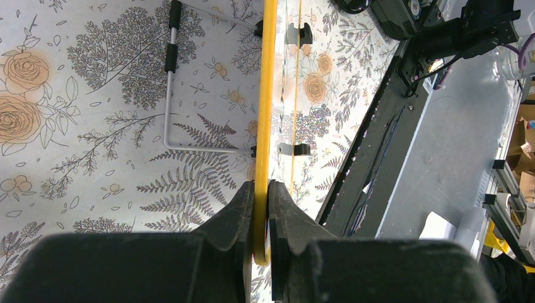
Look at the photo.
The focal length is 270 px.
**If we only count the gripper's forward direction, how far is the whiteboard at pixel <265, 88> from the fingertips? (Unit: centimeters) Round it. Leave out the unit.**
2

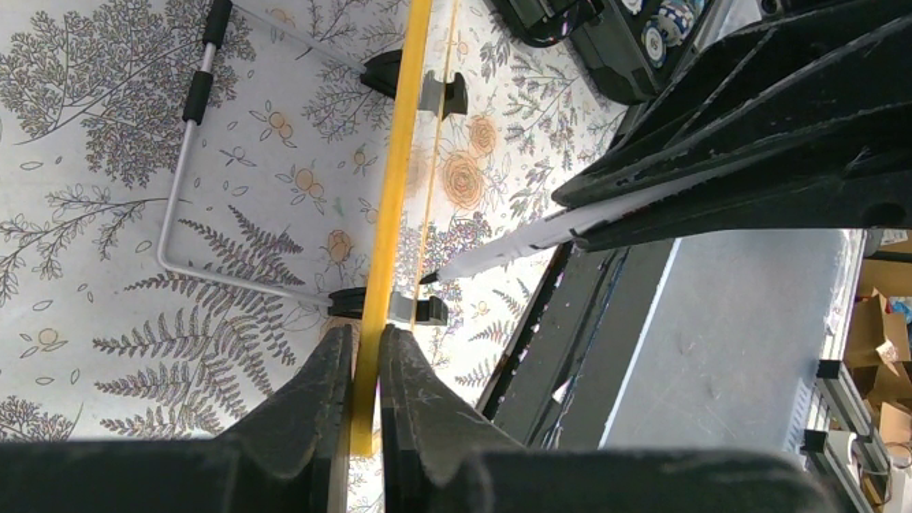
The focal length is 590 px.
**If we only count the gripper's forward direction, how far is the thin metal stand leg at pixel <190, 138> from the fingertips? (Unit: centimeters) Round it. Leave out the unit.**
16

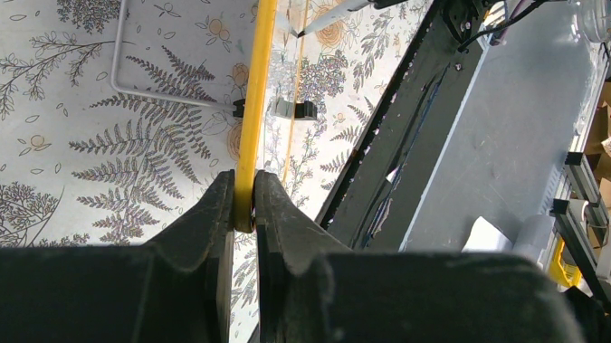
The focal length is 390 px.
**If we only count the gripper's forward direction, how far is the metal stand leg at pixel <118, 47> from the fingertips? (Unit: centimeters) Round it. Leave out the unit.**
14

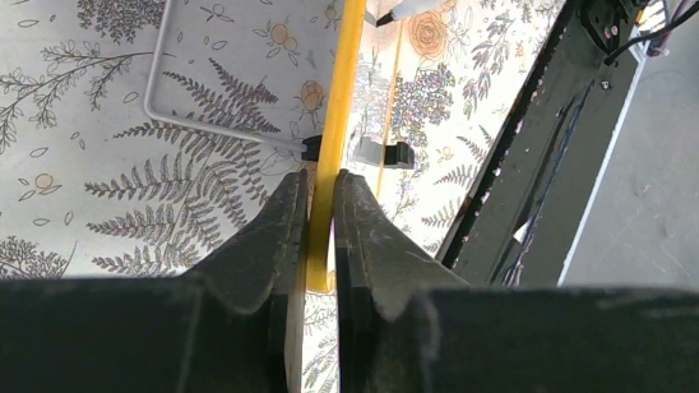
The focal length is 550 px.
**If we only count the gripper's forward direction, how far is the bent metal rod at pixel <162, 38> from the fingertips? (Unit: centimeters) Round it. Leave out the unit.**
14

